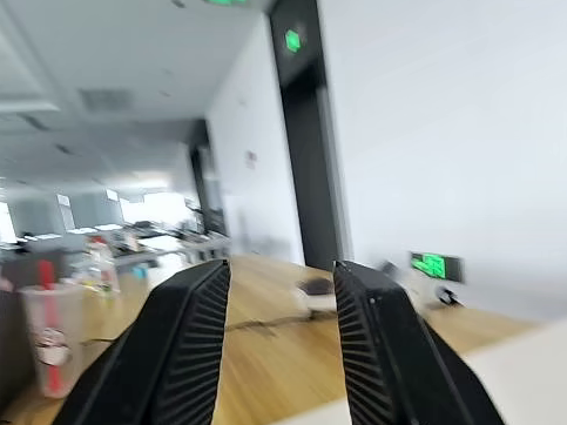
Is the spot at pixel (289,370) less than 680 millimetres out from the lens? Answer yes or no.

Yes.

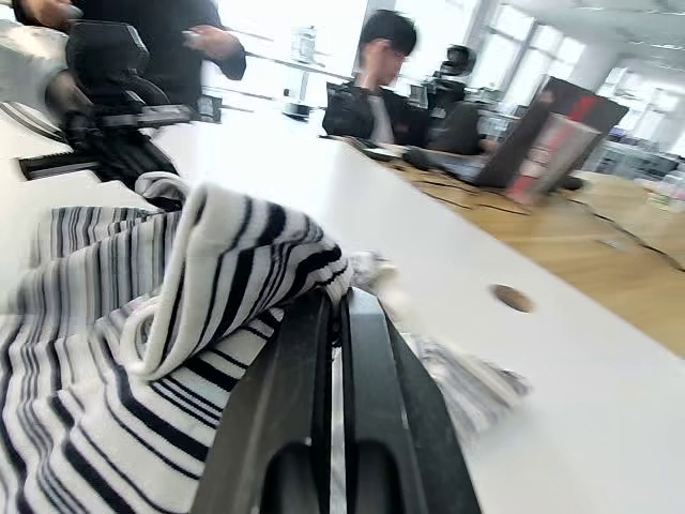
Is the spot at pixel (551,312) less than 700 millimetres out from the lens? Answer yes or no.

Yes.

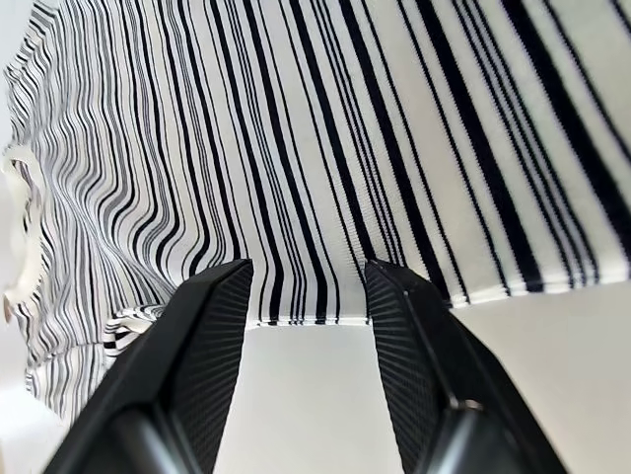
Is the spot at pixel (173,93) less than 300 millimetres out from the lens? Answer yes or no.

Yes.

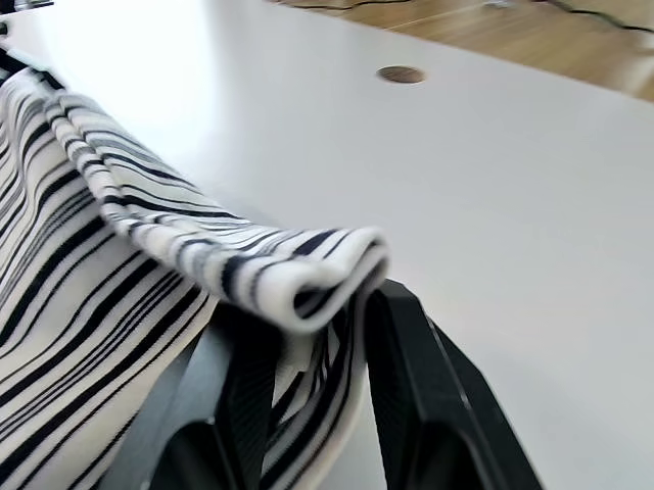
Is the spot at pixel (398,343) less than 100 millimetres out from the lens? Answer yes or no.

Yes.

